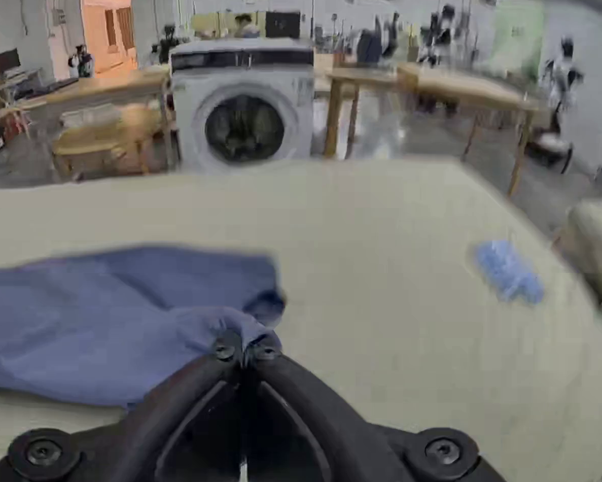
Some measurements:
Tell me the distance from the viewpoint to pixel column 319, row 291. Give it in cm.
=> Maybe 43.3 centimetres.
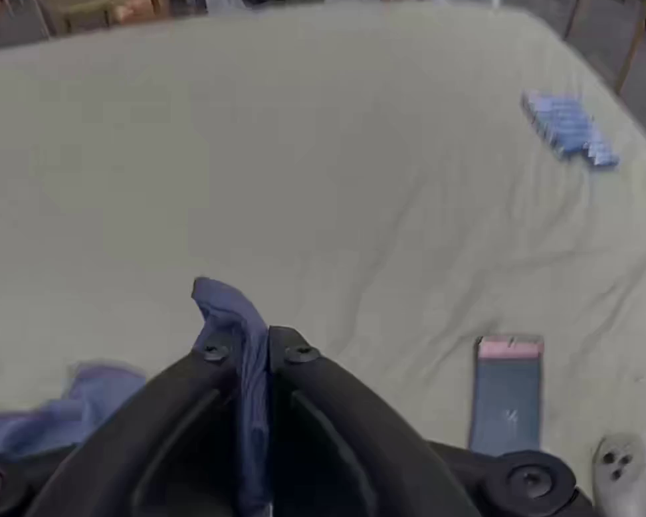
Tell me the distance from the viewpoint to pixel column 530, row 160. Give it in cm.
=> Maybe 50.7 centimetres.
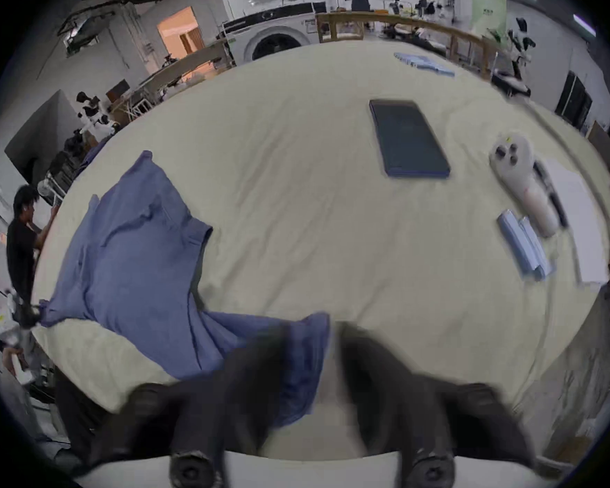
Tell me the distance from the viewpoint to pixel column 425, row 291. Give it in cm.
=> Maybe 13.2 centimetres.
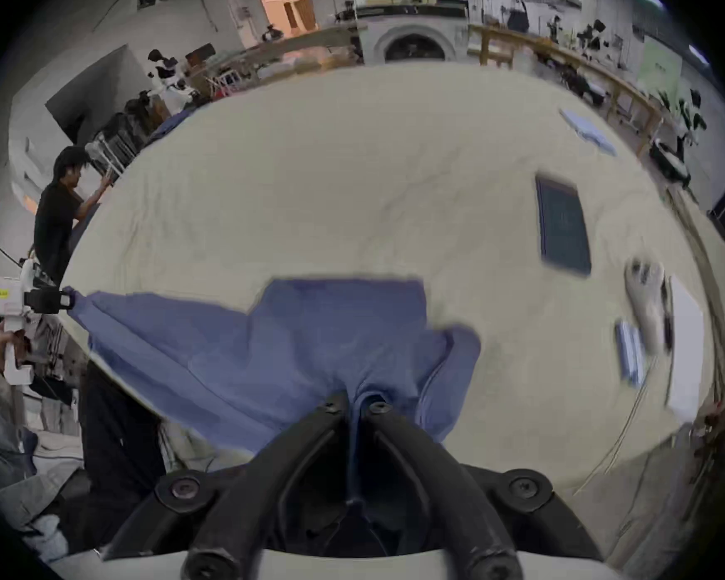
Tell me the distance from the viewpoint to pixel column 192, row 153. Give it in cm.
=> Maybe 48.2 centimetres.
